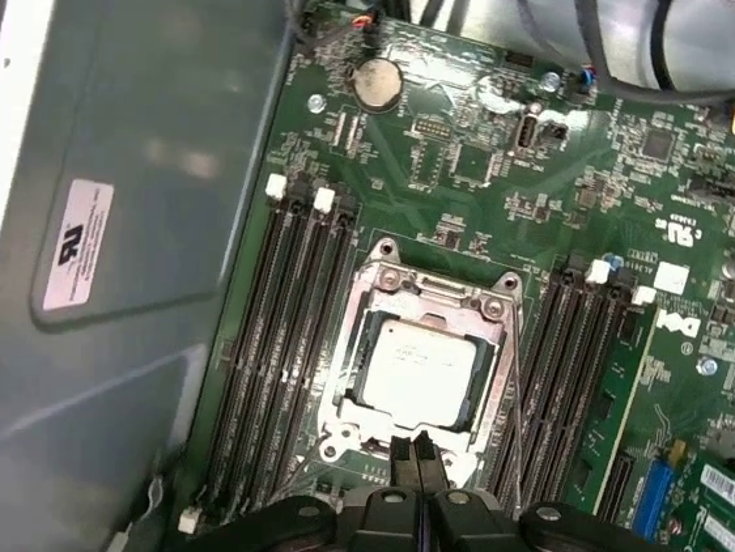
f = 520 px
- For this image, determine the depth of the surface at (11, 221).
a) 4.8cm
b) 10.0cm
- b) 10.0cm
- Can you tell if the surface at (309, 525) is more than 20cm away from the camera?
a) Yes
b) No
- b) No
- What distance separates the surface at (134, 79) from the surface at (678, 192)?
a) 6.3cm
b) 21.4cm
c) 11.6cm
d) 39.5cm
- b) 21.4cm
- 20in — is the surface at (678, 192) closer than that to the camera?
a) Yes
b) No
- a) Yes
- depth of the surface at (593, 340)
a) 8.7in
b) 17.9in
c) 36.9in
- a) 8.7in
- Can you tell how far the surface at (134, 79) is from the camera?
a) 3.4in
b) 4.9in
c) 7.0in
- b) 4.9in
